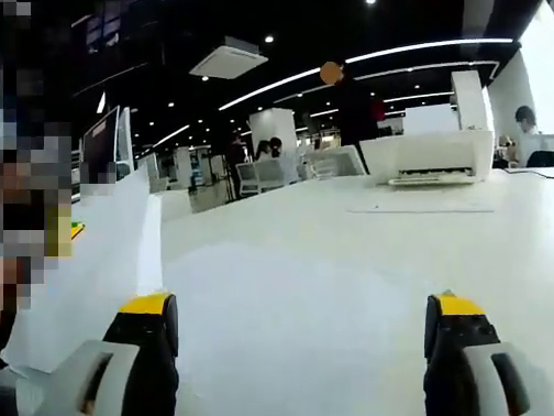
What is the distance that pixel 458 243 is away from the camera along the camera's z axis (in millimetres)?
206

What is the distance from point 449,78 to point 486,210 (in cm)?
590.8

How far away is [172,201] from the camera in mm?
1898

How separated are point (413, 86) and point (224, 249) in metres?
5.944

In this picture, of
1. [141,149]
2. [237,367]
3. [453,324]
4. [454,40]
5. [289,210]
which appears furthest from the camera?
[141,149]

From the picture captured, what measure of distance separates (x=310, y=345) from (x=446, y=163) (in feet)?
2.196

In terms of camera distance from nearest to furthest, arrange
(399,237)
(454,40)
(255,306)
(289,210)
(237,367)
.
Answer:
(237,367) → (255,306) → (399,237) → (289,210) → (454,40)

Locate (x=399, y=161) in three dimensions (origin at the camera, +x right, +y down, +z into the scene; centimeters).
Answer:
(37.4, -14.1, 62.7)

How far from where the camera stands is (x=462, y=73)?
10.798 ft

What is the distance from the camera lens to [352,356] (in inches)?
4.54

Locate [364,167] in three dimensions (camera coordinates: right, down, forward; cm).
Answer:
(41.8, -19.1, 104.3)

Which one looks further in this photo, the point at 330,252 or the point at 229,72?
the point at 229,72

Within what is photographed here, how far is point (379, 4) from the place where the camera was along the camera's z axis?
1878 mm

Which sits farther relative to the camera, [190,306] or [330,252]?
[330,252]

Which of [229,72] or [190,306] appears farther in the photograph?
[229,72]

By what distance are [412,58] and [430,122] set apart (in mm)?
4432

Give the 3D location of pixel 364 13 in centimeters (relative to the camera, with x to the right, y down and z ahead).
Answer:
(111.3, -263.2, 213.8)

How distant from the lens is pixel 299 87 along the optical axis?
5.047 m

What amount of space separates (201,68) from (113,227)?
141.80 inches

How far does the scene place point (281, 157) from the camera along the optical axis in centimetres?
306.4

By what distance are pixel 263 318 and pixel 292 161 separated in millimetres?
3153

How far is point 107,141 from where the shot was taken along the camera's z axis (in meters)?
0.583

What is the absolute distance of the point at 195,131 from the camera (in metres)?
4.892
